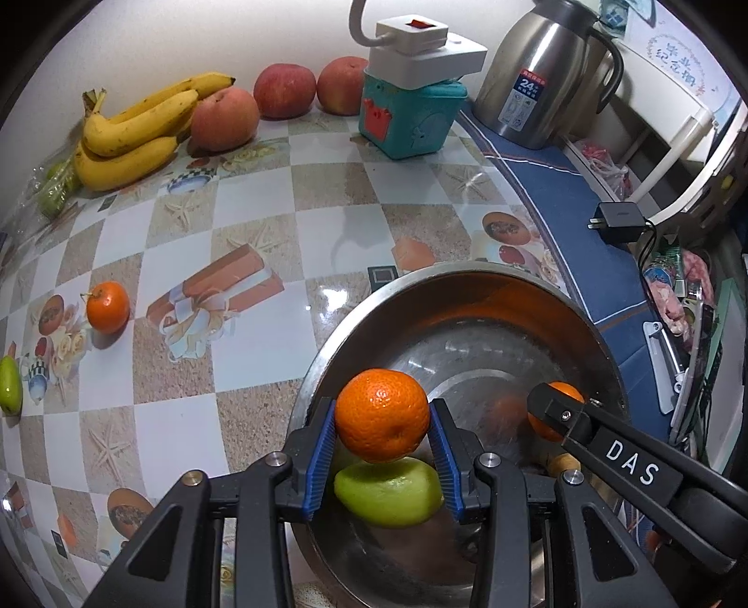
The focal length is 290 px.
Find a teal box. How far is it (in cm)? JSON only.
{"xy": [406, 123], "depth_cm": 20.5}
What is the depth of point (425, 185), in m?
0.235
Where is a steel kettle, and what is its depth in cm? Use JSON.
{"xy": [518, 115], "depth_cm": 27.8}
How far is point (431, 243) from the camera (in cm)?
20.9
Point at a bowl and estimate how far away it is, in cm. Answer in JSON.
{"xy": [479, 332], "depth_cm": 18.6}
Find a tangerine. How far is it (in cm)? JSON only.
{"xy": [383, 416], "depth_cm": 9.9}
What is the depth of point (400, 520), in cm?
11.1
